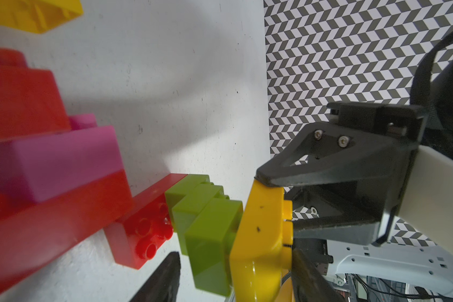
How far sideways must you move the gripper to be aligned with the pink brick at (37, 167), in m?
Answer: It's 0.059 m left.
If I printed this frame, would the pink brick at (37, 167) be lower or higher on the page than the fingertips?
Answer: In the frame, the pink brick at (37, 167) appears higher than the fingertips.
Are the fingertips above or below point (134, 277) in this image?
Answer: The fingertips appear above point (134, 277) in the image.
